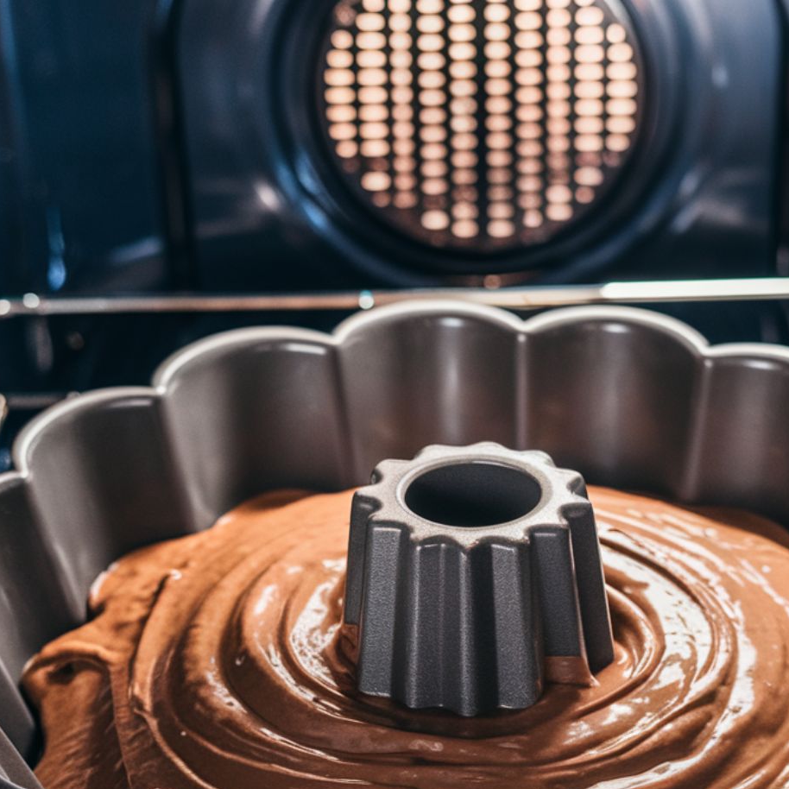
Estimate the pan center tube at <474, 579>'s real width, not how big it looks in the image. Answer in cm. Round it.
6
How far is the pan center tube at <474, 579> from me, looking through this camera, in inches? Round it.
20
